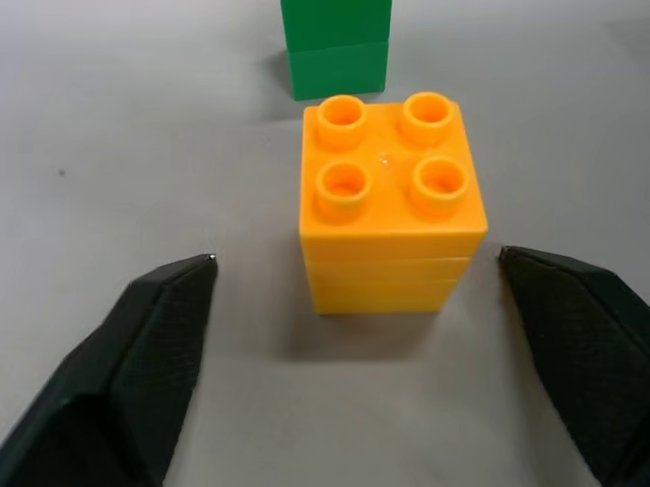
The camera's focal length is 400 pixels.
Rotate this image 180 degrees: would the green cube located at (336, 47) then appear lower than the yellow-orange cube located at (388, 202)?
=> yes
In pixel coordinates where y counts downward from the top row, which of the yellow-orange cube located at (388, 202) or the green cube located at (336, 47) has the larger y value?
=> the yellow-orange cube
